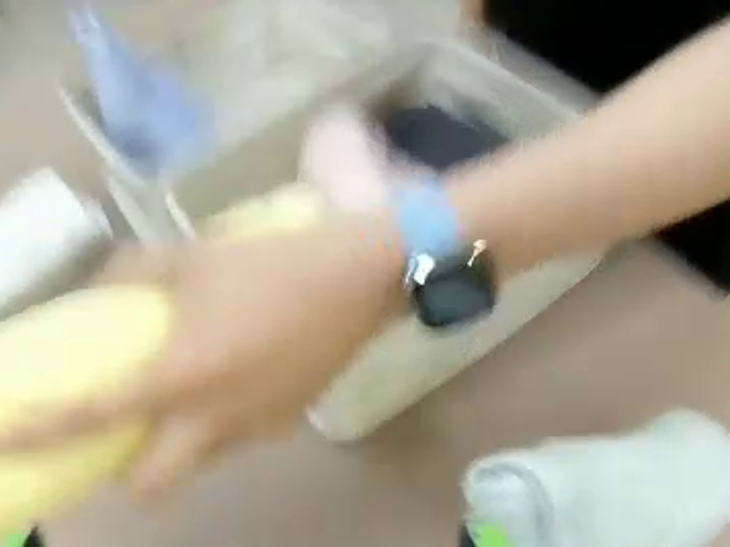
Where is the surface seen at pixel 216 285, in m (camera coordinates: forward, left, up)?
(0.311, 0.063, -0.005)

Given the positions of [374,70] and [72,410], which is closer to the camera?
[72,410]

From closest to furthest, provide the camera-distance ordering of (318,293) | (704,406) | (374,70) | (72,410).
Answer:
(72,410) < (318,293) < (704,406) < (374,70)

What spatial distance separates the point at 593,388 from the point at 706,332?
10.4cm

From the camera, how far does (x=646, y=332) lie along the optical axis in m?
0.549

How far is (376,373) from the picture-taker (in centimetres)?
49.6

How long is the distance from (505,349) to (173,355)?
330mm

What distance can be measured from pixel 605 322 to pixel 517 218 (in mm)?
271

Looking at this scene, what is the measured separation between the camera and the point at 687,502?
0.402m

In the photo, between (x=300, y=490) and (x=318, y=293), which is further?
(x=300, y=490)

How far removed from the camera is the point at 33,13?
131.74 inches

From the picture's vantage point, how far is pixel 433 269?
31.8 centimetres

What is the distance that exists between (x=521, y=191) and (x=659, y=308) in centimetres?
29.1

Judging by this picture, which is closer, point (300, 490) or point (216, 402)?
point (216, 402)

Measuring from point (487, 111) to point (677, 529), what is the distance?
0.380m

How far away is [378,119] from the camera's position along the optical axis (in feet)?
2.169

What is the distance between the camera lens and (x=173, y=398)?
29.4 centimetres

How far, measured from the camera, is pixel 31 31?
10.507 feet

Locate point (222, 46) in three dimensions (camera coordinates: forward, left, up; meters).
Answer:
(0.779, 0.150, 0.250)

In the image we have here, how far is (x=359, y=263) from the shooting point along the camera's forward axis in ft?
1.047

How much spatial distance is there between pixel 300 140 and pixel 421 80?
127 millimetres

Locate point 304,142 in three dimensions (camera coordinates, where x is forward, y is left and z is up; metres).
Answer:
(0.631, 0.050, 0.113)

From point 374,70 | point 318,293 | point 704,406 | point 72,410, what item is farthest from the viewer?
point 374,70
